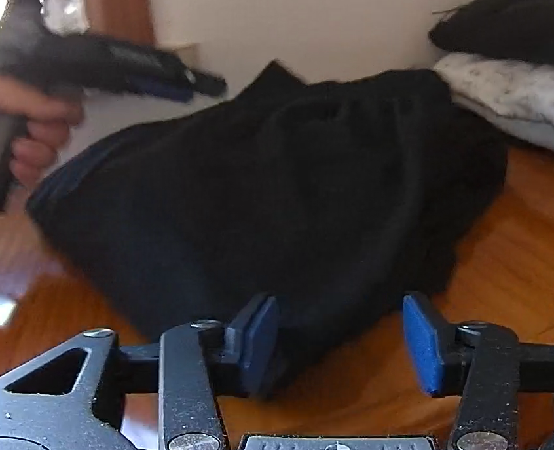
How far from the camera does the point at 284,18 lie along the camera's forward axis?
0.506 meters

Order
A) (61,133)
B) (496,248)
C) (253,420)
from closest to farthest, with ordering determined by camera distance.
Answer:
(253,420) → (496,248) → (61,133)

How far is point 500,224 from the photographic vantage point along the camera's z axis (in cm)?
27.7

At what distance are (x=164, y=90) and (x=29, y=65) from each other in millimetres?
96

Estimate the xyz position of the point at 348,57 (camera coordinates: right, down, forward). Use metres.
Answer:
(0.080, -0.192, 0.538)

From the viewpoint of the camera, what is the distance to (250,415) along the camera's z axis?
0.584 ft

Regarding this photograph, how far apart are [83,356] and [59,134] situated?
264 mm

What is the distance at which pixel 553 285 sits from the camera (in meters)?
0.213

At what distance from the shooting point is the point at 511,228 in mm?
270

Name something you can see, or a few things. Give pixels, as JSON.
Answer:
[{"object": "black garment", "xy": [277, 175]}]

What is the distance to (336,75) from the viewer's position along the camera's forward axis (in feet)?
1.783

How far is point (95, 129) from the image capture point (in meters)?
0.504

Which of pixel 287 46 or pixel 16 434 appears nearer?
pixel 16 434

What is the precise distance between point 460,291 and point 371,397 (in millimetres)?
81

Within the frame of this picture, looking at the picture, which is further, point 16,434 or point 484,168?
point 484,168

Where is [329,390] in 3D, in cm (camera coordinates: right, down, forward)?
(1.9, 6.5, 18.4)

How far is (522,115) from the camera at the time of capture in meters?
0.372

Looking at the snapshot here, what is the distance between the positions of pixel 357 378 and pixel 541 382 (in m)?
0.113
